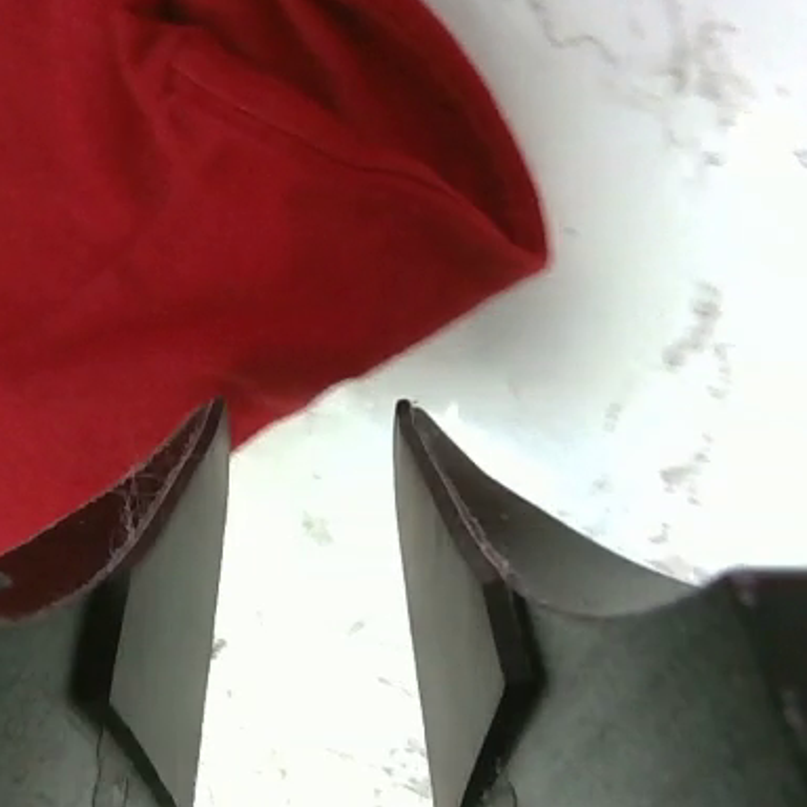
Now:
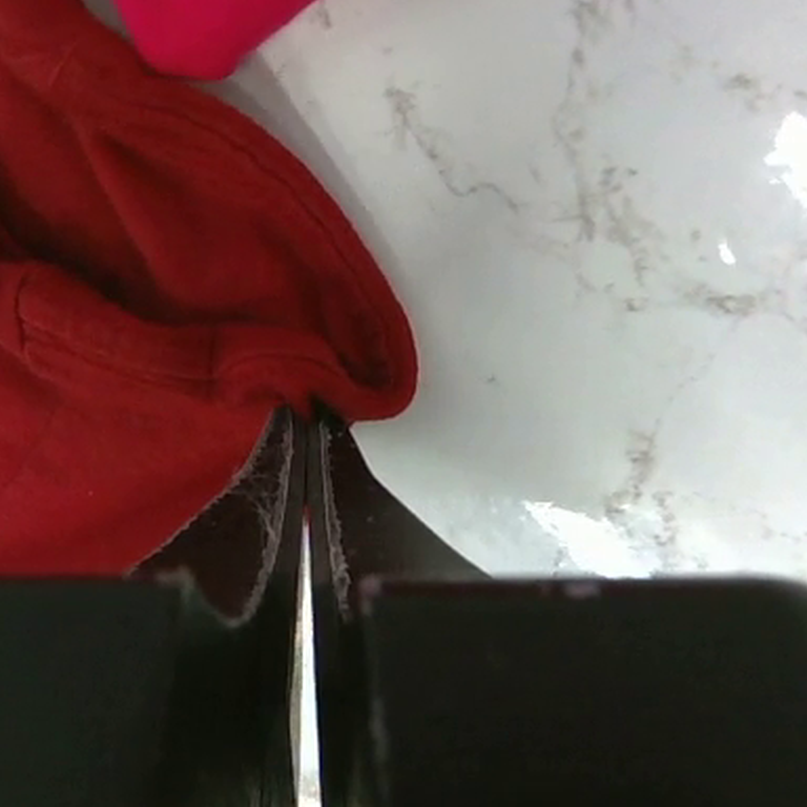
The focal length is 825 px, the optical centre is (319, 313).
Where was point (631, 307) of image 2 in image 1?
[713, 161]
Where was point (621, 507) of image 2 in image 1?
[679, 358]
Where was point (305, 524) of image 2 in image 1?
on the gripper
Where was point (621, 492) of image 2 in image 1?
[680, 342]
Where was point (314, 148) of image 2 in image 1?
out of view
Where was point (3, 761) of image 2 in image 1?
on the gripper
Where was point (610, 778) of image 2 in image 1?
on the gripper
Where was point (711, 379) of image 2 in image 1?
[782, 232]
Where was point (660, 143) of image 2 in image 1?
[760, 1]
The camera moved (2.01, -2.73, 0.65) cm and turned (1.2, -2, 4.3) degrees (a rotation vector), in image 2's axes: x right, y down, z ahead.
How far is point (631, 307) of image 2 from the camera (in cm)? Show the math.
In image 1: (713, 161)
Lens distortion: small
Corrected for the turn = (713, 161) rotated by (-1.2, 2, -4.3) degrees = (735, 146)
Disparity in y = 146 - 307 = -161 px
Pixels from centre = 146 - 313 = -167 px
Depth = (focal length * move down - pixels from centre * move ahead) / disparity = (825 * (-2.73) - (-167) * 0.65) / (-161) = (-2252.25 - (-108.55)) / (-161) = -2143.7 / (-161) = 13.3 cm
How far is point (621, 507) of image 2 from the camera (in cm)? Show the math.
In image 1: (679, 358)
Lens distortion: small
Corrected for the turn = (679, 358) rotated by (-1.2, 2, -4.3) degrees = (717, 348)
Disparity in y = 348 - 507 = -159 px
Pixels from centre = 348 - 313 = 35 px
Depth = (focal length * move down - pixels from centre * move ahead) / disparity = (825 * (-2.73) - 35 * 0.65) / (-159) = (-2252.25 - 22.75) / (-159) = -2275 / (-159) = 14.3 cm
